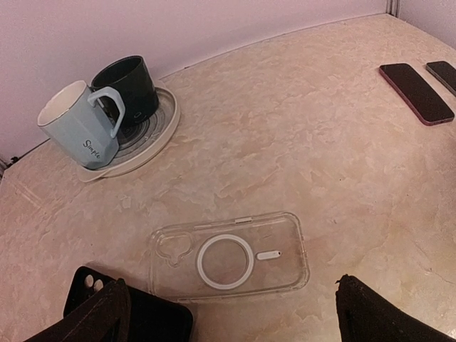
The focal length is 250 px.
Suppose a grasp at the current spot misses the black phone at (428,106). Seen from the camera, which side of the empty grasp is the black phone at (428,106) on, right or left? right
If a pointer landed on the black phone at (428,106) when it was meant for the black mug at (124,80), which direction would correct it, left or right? left
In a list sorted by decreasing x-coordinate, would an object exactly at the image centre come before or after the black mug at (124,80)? before
